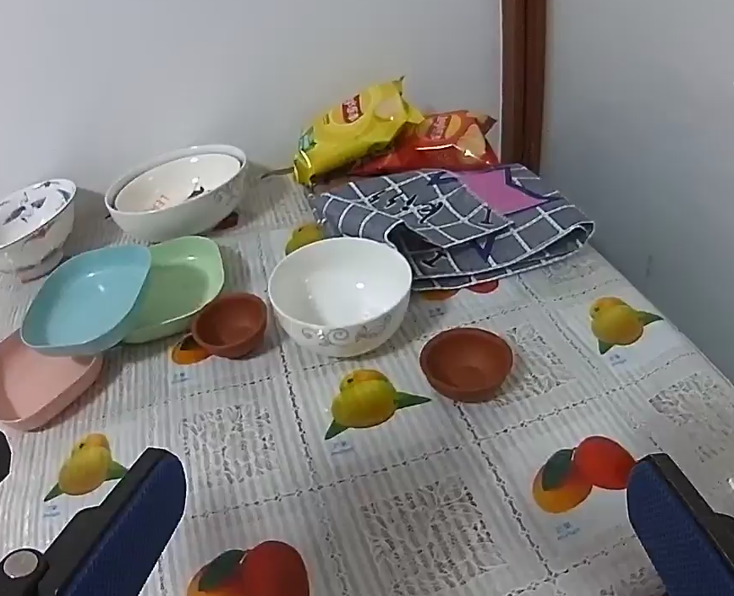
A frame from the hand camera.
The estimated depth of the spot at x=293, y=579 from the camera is 30 cm.
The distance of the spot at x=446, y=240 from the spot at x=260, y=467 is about 28 cm.
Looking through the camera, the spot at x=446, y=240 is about 52 cm away.
